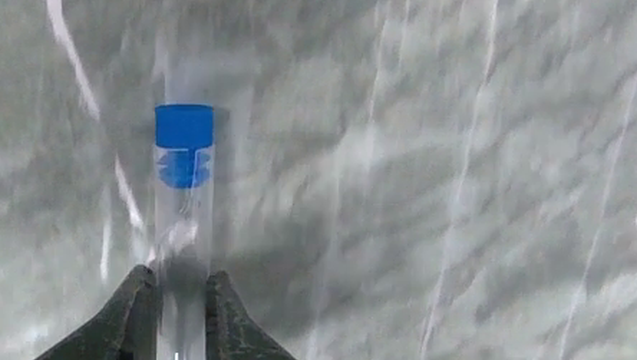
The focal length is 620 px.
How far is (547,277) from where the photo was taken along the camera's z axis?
0.531 feet

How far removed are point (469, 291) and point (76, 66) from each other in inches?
4.25

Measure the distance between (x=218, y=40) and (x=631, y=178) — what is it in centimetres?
10.1

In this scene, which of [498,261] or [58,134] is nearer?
[58,134]

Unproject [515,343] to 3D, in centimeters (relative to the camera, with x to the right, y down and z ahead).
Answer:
(4.9, 4.2, 16.6)

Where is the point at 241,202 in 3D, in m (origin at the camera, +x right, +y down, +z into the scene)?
(-0.018, 0.005, 0.145)

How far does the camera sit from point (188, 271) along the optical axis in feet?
0.486

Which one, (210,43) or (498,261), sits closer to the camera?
(210,43)

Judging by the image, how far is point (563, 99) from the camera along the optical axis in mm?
150

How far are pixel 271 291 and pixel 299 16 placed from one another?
0.065 metres

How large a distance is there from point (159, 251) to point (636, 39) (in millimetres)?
116

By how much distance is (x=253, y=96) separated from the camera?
0.456ft

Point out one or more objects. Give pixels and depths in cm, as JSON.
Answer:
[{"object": "blue-capped test tube", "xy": [184, 198], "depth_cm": 14.2}]

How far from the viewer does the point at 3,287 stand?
14.1cm

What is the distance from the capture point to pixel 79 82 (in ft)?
0.433

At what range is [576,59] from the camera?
0.148 m

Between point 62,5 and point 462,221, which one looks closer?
point 62,5

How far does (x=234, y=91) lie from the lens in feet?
0.453
